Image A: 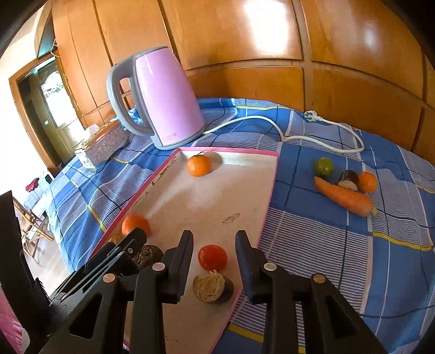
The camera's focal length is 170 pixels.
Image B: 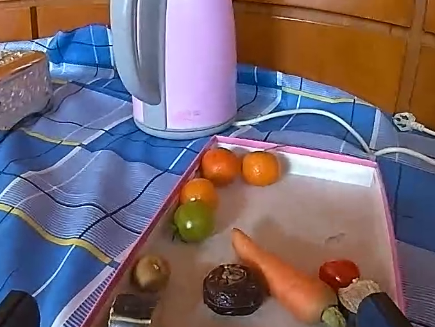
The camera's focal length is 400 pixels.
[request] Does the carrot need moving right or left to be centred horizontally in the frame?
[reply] Left
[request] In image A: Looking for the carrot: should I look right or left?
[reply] Right
